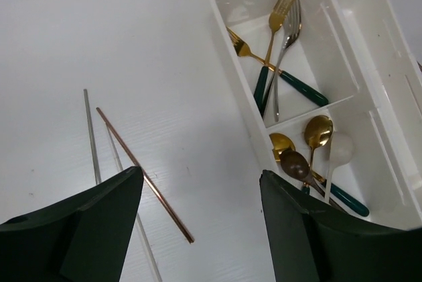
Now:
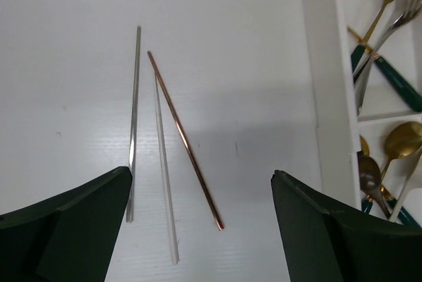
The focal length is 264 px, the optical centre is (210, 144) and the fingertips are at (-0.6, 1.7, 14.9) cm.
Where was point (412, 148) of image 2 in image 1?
[326, 136]
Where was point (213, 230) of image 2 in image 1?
[185, 245]
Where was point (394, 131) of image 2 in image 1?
[307, 127]
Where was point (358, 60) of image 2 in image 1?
[266, 77]
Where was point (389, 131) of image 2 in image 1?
[304, 127]
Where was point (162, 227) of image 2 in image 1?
[140, 254]
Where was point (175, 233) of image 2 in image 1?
[153, 256]
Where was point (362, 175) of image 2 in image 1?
[292, 167]
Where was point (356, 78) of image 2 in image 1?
[268, 91]
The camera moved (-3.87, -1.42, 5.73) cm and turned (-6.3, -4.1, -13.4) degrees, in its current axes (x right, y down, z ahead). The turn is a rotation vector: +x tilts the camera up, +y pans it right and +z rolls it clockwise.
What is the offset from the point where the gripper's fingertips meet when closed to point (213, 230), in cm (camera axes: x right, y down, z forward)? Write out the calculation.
In image 1: (185, 245)
Lens distortion: small
Corrected for the turn = (185, 245) rotated by (6.3, 4.1, 13.4) degrees = (186, 207)
Disparity in x = 186 - 213 = -27 px
Pixels from centre = 186 - 210 = -24 px
Depth = (focal length * move right - pixels from centre * move ahead) / disparity = (264 * (-3.87) - (-24) * 5.73) / (-27) = (-1021.68 - (-137.52)) / (-27) = -884.16 / (-27) = 32.7 cm
Right of the camera = (x - centre x) * depth / focal length = (213 - 210) * 32.7 / 264 = 0.4 cm
Down from the camera = (y - centre y) * depth / focal length = (230 - 144) * 32.7 / 264 = 10.7 cm
From the fingertips = (right, down, depth) - fingertips = (0.4, 10.7, 32.7) - (-0.6, 1.7, 14.9) = (1.0, 9.0, 17.8) cm
Would closing now pinch that exact spot? no
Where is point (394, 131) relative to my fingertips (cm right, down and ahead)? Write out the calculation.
In image 1: (307, 127)
Lens distortion: small
Corrected for the turn = (307, 127) rotated by (6.3, 4.1, 13.4) degrees = (335, 123)
Disparity in x = 335 - 394 = -59 px
Pixels from centre = 335 - 210 = 125 px
Depth = (focal length * move right - pixels from centre * move ahead) / disparity = (264 * (-3.87) - 125 * 5.73) / (-59) = (-1021.68 - 716.25) / (-59) = -1737.93 / (-59) = 29.5 cm
Right of the camera ~ 20.8 cm
Down from the camera ~ -1.5 cm
From the fingertips = (right, down, depth) - fingertips = (20.8, -1.5, 29.5) - (-0.6, 1.7, 14.9) = (21.4, -3.2, 14.6) cm
Would closing now pinch that exact spot? no
